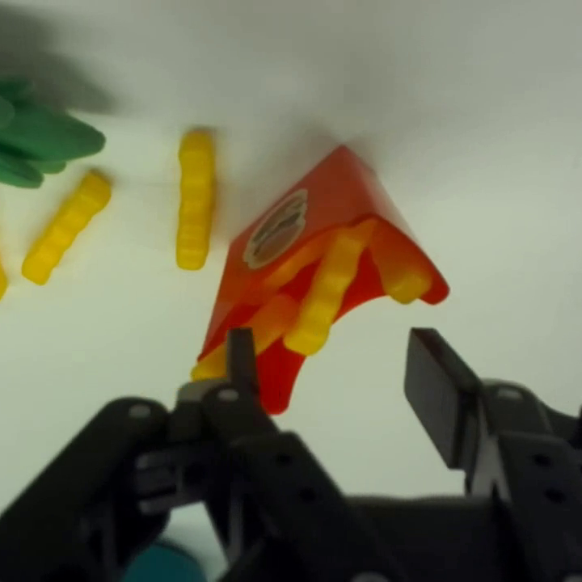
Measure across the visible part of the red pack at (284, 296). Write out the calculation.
Real size ~ 7.3 cm
Edge pixels: (197, 357), (398, 217)
Size in pixels = sqrt((398 - 197)**2 + (357 - 217)**2) = 245 px
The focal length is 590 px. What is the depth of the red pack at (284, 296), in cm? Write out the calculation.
Depth = focal length * real size / size in pixels = 590 * 7.3 / 245 = 17.6 cm
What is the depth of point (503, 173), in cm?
21.8
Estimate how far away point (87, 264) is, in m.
0.250
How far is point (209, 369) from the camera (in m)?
0.178
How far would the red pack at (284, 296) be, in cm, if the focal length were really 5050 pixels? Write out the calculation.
Depth = focal length * real size / size in pixels = 5050 * 7.3 / 245 = 150.5 cm
